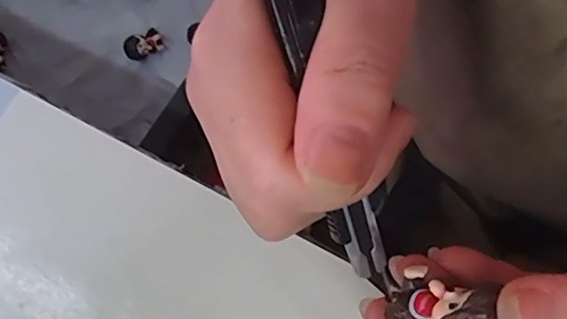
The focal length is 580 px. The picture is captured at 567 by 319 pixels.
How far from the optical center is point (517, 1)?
19.9 cm

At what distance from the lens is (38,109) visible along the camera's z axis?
272mm

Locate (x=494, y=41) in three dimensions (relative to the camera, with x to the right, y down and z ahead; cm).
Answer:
(8.0, -4.4, 21.2)

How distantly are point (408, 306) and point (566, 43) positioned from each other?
0.388 feet

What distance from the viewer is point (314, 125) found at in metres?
0.135

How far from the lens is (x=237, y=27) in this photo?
149 mm

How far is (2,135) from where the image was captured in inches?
10.67

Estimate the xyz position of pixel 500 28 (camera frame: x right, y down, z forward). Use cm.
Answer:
(8.0, -4.8, 20.7)

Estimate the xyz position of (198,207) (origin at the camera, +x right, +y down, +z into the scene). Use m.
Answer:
(-0.035, 0.020, 0.246)

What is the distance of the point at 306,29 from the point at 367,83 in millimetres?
24

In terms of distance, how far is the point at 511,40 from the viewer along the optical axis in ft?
0.686

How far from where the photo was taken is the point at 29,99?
274mm

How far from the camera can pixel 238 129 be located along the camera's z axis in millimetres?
143

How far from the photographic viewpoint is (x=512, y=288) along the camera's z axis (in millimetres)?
143
